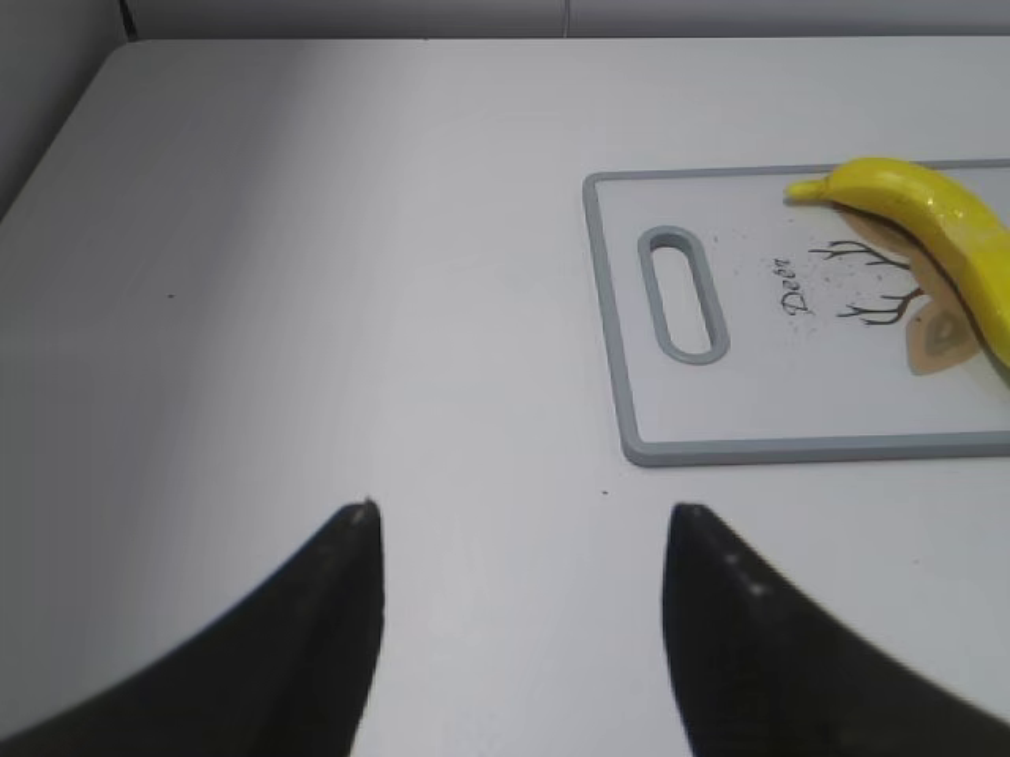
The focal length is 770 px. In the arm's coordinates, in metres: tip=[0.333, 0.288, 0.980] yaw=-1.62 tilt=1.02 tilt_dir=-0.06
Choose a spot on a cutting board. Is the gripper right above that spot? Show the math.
Cutting board: pixel (777, 331)
Spot straight below the gripper: below the picture
Error right in the picture ≈ 0.151 m
Error up in the picture ≈ 0.235 m
Picture right, in the arm's axes = (cos(yaw), sin(yaw)) = (cos(-1.62), sin(-1.62)) = (-0.049, -0.999)
Picture up, in the arm's axes = (-sin(yaw), cos(yaw)) = (0.999, -0.049)
Move = error right × picture right + error up × picture up = 0.151 × (-0.049, -0.999) + 0.235 × (0.999, -0.049) = (0.227, -0.162) m
New position = tip + move = (0.333, 0.288) + (0.227, -0.162) = (0.560, 0.126) m
Distance to move = √(0.227² + (-0.162)²) = 0.279 m
Lined up (within 0.02 m)? 0.279 ≥ 0.02, so no
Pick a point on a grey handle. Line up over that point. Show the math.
Grey handle: pixel (657, 237)
Spot straight below the gripper: below the picture
Error right in the picture ≈ 0.093 m
Error up in the picture ≈ 0.316 m
Picture right, in the arm's axes = (cos(yaw), sin(yaw)) = (cos(-1.62), sin(-1.62)) = (-0.049, -0.999)
Picture up, in the arm's axes = (-sin(yaw), cos(yaw)) = (0.999, -0.049)
Move = error right × picture right + error up × picture up = 0.093 × (-0.049, -0.999) + 0.316 × (0.999, -0.049) = (0.311, -0.108) m
New position = tip + move = (0.333, 0.288) + (0.311, -0.108) = (0.644, 0.180) m
Distance to move = √(0.311² + (-0.108)²) = 0.329 m
Lined up before the move (within 0.02 m)? 0.329 ≥ 0.02, so no
